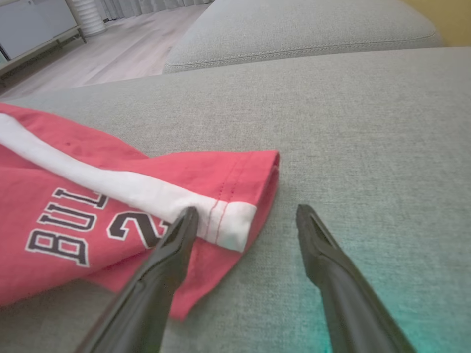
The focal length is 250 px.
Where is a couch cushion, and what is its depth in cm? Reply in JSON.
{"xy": [253, 28], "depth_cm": 47.6}
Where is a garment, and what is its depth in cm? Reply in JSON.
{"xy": [51, 207], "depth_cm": 11.1}
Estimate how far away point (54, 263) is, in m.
0.098
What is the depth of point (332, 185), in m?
0.133
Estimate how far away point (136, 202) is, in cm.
11.4
